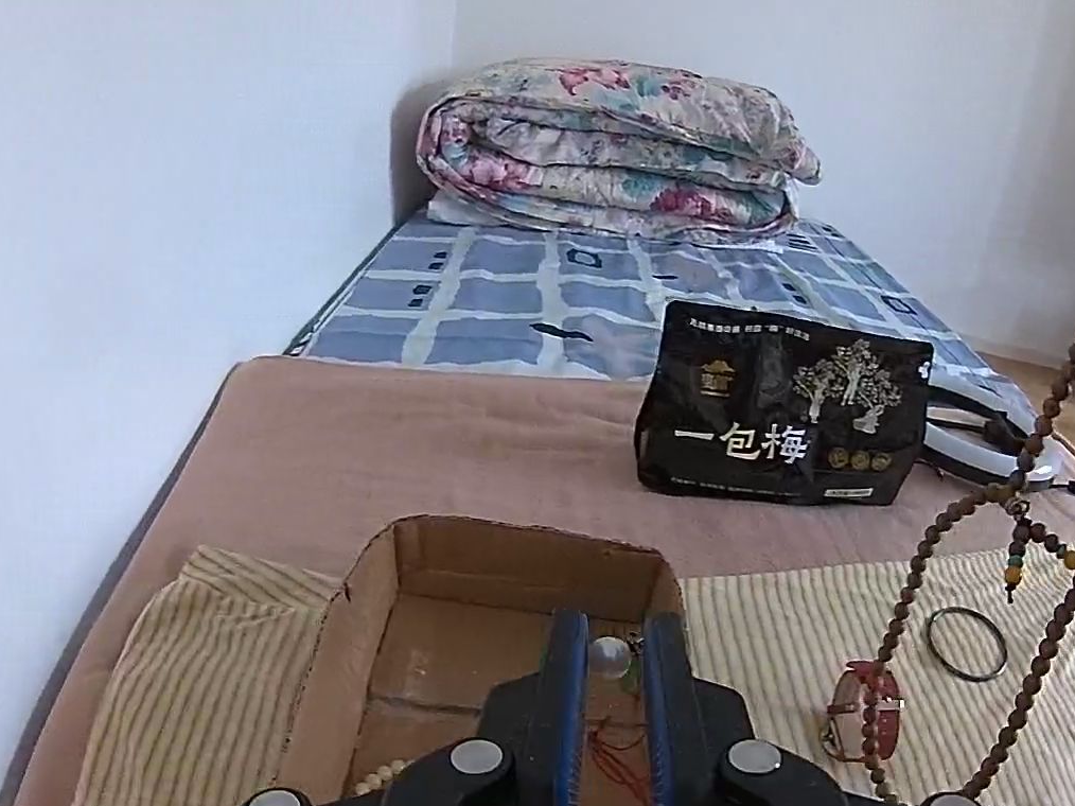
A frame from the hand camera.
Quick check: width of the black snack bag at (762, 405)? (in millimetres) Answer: approx. 145 mm
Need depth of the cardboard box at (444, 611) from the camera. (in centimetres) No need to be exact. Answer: approx. 38 cm
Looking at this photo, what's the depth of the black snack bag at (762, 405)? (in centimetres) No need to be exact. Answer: approx. 50 cm
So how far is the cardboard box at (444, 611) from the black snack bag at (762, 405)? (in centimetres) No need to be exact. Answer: approx. 28 cm
